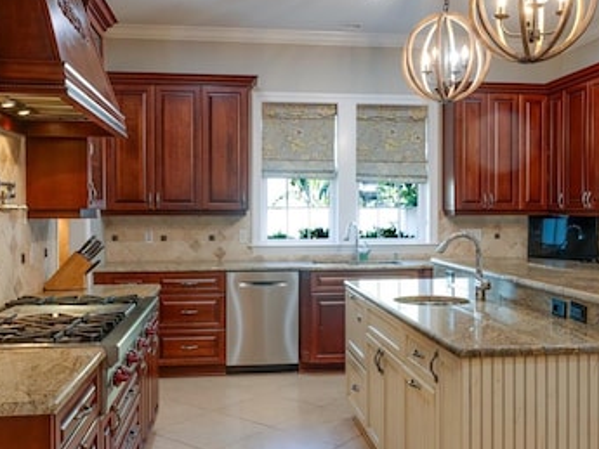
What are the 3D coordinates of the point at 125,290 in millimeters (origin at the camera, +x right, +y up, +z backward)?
(-1067, -406, -4094)

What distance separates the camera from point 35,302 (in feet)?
11.3

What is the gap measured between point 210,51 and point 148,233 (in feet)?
5.81

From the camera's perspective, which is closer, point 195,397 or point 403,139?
point 195,397

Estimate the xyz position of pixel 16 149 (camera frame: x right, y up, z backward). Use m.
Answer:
(-1.51, 0.40, -3.57)

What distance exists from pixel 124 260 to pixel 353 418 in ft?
8.80

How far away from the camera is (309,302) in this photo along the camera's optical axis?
5585 millimetres

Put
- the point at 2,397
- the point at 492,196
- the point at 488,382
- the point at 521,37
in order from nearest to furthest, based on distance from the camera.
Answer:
the point at 2,397, the point at 488,382, the point at 521,37, the point at 492,196

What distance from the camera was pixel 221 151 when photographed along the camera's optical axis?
576 cm

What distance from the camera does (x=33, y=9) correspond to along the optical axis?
7.84 feet

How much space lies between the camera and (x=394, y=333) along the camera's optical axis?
3083 millimetres

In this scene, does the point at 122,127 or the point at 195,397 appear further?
the point at 195,397

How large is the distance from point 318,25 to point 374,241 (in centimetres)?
207

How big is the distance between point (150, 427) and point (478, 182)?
3699 millimetres

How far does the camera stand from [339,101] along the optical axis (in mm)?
6197

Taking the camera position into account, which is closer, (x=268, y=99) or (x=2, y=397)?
(x=2, y=397)

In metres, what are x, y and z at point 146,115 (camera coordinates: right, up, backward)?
(-1.31, 0.94, -5.69)

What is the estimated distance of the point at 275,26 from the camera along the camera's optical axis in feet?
19.5

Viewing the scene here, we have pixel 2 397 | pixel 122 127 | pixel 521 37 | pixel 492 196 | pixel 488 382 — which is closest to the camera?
pixel 2 397

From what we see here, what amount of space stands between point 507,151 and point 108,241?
3.76 metres

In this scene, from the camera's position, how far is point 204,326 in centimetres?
551

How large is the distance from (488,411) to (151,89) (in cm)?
434

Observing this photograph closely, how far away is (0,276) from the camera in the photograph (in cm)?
336
